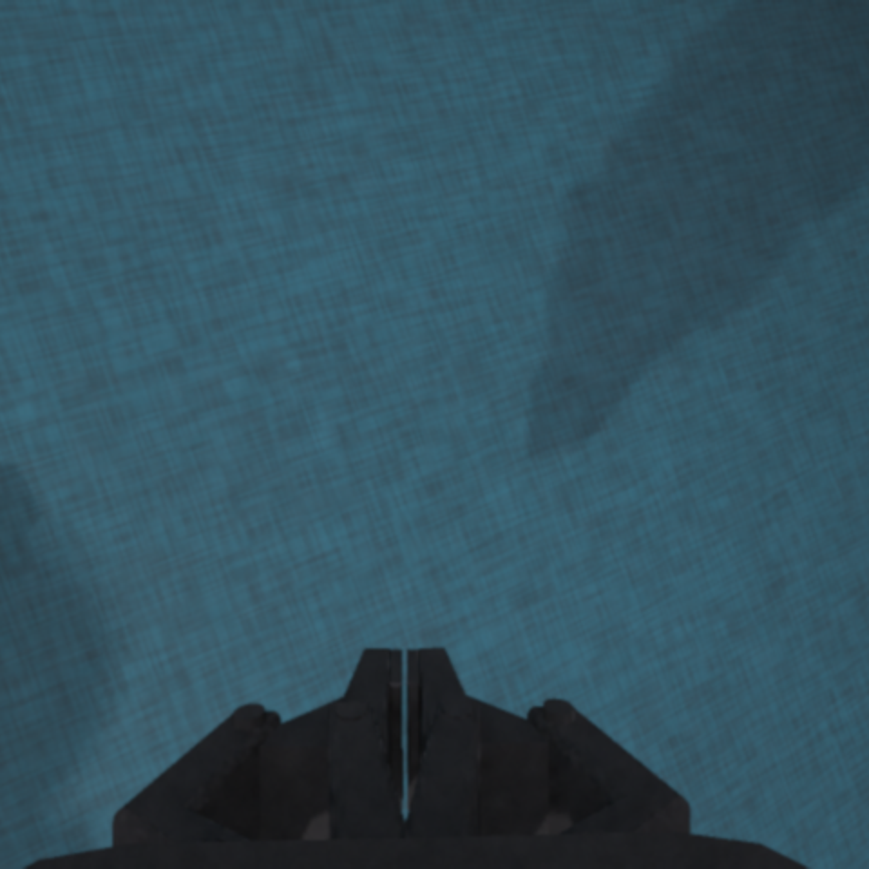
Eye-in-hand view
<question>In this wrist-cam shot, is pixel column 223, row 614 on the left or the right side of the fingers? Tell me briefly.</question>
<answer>Hmm, left.</answer>
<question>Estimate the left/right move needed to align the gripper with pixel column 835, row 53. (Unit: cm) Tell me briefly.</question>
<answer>That's 18.1 cm to the right.</answer>
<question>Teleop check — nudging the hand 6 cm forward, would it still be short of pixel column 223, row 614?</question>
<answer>no</answer>
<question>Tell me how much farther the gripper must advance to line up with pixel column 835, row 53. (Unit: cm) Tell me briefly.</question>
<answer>Close to 10.1 cm.</answer>
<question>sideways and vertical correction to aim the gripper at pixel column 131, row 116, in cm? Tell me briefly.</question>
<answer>Move the gripper 7.8 cm to the left and 14.7 cm up.</answer>
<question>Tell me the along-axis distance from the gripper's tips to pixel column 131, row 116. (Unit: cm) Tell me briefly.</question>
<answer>Around 4.0 cm to go.</answer>
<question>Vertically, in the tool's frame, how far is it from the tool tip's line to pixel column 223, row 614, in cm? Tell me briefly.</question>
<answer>That's 0.6 cm up, gripper frame.</answer>
